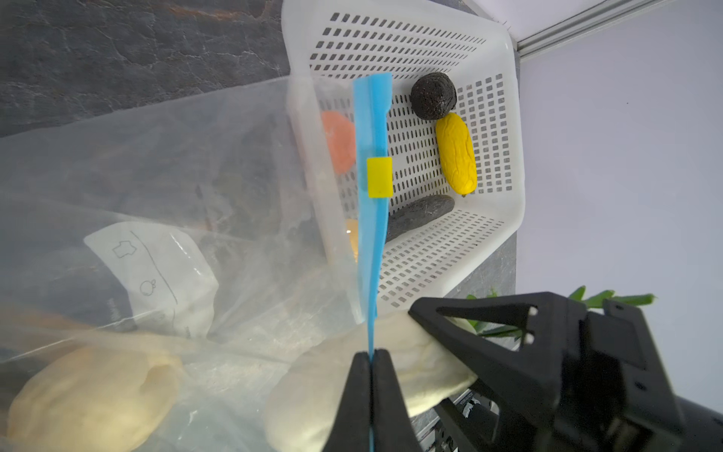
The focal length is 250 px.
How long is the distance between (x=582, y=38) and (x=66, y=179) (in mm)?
876

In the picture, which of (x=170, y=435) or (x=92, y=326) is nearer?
(x=92, y=326)

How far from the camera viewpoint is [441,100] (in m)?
0.340

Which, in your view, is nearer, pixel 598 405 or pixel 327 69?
pixel 598 405

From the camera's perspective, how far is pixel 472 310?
5.89 inches

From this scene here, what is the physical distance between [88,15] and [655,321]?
0.932 m

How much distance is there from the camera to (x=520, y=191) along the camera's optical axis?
39.4 cm

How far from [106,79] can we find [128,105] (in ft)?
0.060

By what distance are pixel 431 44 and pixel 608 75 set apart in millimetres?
526

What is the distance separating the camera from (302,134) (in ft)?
0.553

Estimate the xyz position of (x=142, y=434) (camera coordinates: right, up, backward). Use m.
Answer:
(-0.149, -0.132, -0.169)

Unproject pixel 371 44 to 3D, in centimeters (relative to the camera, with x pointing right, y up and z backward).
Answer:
(0.5, 16.2, -24.9)

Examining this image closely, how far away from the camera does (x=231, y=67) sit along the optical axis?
232mm

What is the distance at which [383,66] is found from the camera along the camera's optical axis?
0.295 m

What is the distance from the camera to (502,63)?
363 millimetres

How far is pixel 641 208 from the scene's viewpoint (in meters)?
0.528
